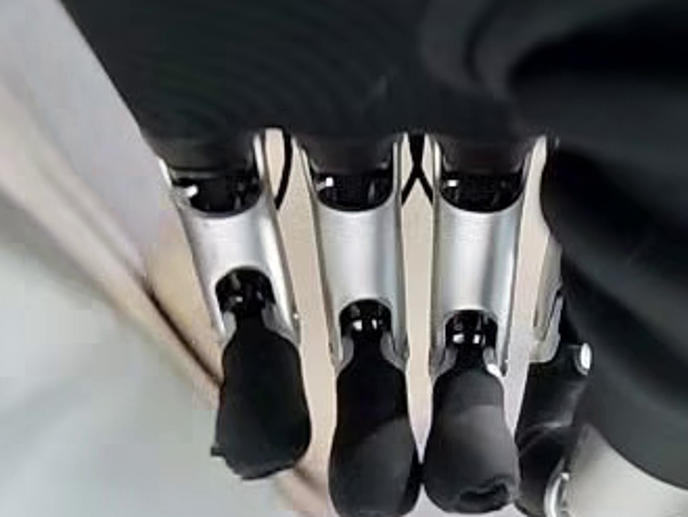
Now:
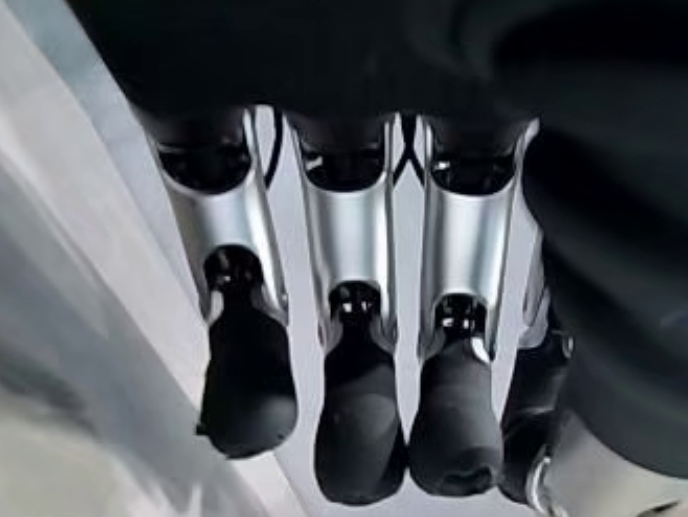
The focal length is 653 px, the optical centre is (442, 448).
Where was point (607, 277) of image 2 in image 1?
on the gripper
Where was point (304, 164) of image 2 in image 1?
on the gripper
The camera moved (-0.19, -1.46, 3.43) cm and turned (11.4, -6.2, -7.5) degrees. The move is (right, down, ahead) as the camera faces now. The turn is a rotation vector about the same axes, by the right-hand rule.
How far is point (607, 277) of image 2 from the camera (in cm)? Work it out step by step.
Same point in image 1: it moves with the camera, so can't triangulate
Depth: about 6.4 cm
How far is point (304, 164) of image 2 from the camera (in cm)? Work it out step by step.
Same point in image 1: it moves with the camera, so can't triangulate
Depth: about 12.2 cm
